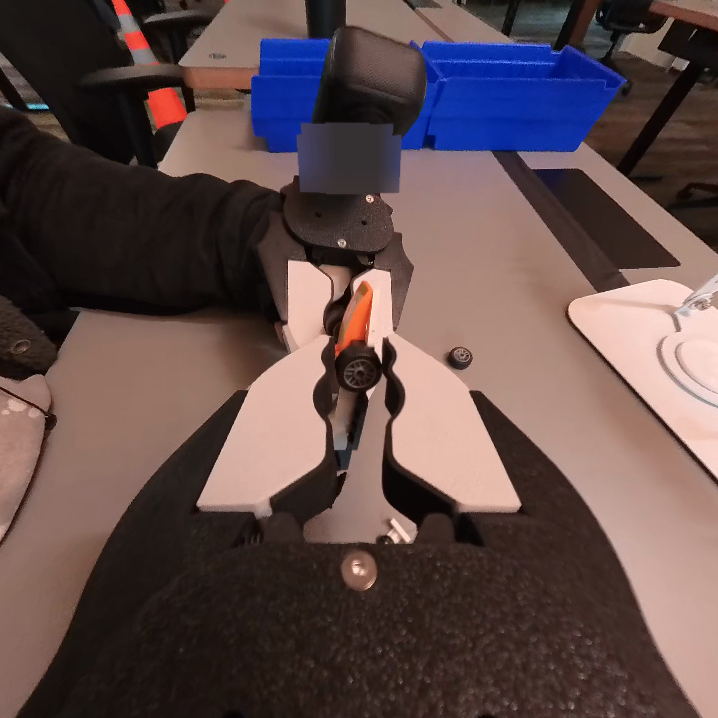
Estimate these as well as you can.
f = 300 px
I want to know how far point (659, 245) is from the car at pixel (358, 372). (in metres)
Around 0.50 m.
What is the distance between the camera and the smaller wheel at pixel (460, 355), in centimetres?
Around 28 cm.
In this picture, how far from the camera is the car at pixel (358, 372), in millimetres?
Around 132 mm.
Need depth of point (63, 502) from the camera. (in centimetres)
Around 21 cm.
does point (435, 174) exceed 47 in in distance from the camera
No.
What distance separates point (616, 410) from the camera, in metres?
Around 0.26 m.
